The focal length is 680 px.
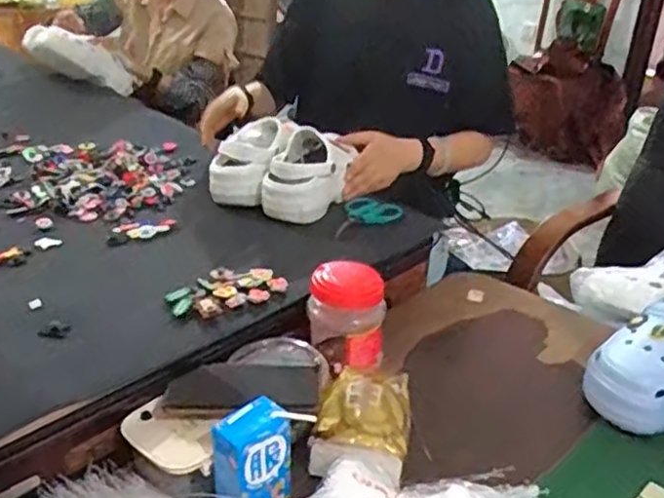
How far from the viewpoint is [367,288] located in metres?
0.82

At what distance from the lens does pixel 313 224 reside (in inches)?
39.95

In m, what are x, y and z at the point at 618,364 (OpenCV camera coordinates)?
(0.332, 0.134, 0.787)

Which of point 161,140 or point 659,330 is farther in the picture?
point 161,140

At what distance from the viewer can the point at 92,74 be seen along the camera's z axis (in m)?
1.66

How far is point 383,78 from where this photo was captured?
145.1 cm

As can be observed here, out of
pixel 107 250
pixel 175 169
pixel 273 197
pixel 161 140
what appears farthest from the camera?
pixel 161 140

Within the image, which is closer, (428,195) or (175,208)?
(175,208)

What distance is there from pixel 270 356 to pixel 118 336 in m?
0.17

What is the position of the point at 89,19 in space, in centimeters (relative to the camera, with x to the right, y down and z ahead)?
(-66.8, -63.0, 185.7)

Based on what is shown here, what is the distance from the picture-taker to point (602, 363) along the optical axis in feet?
2.62

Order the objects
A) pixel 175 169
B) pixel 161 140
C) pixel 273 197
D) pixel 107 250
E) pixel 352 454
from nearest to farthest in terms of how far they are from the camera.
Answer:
pixel 352 454
pixel 107 250
pixel 273 197
pixel 175 169
pixel 161 140

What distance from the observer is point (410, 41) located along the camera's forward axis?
140.7 centimetres

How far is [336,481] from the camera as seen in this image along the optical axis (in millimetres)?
645

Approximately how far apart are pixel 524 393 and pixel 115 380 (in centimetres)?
48.6

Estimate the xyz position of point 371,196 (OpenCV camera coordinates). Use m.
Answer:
(0.064, -0.087, 1.119)

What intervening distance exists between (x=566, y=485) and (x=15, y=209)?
0.86 m

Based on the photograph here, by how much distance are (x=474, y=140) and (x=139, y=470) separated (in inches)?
32.95

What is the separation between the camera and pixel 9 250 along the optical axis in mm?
906

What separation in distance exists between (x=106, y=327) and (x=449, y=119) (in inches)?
37.81

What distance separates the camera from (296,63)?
4.742 feet

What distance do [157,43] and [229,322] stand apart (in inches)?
53.26
